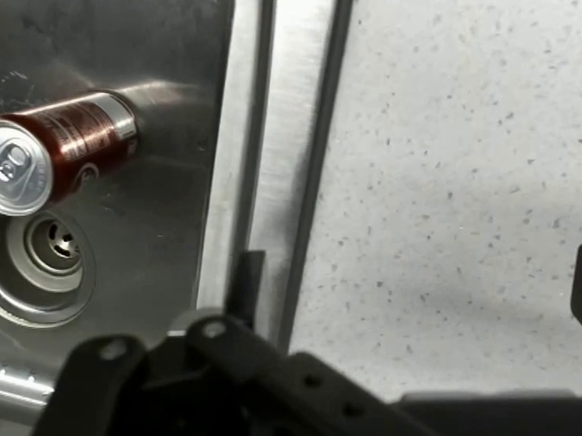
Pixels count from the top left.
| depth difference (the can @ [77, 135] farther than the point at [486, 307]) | 2.7 inches |
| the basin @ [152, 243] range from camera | 17.0 inches |
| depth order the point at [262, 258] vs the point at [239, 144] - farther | the point at [239, 144] |
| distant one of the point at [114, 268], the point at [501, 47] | the point at [114, 268] |
